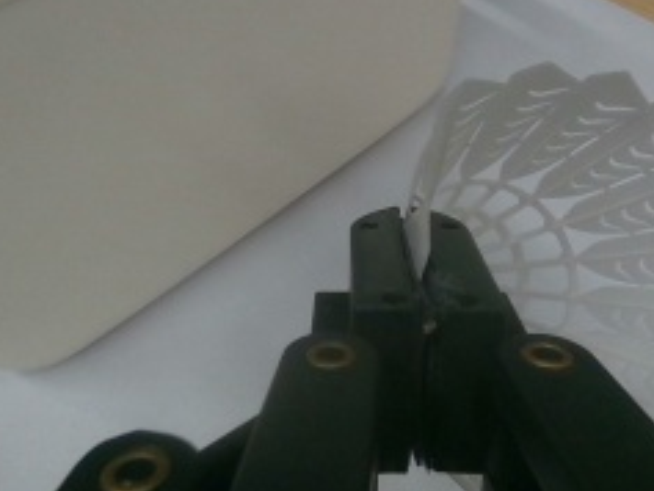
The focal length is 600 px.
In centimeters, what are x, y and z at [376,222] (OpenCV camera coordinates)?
(1.0, -0.5, 11.9)

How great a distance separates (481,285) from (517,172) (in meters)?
0.09

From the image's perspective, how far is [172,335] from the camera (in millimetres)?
239

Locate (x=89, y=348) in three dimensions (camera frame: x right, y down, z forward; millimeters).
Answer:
(-93, 41, 239)

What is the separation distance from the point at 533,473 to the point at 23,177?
0.470 feet

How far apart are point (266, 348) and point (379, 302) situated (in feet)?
0.52

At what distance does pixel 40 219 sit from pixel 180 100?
5.1 cm

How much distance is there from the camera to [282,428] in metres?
0.06

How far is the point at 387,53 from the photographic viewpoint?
22.8 centimetres

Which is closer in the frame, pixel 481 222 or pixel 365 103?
pixel 481 222

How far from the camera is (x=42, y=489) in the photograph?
0.702 ft

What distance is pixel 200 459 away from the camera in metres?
0.06

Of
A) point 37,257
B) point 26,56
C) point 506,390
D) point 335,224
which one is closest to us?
point 506,390

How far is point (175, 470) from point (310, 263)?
0.19 meters

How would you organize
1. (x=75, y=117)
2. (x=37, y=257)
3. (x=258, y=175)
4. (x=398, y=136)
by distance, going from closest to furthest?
(x=75, y=117), (x=37, y=257), (x=258, y=175), (x=398, y=136)

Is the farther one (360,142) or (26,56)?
(360,142)

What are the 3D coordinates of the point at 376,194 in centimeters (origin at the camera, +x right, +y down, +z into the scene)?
(2.2, -2.3, 26.6)

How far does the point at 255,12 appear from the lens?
16.7 cm

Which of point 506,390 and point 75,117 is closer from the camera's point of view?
point 506,390

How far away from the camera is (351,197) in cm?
26.6

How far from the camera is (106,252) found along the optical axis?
0.20 meters

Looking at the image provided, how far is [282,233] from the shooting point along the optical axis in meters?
0.26
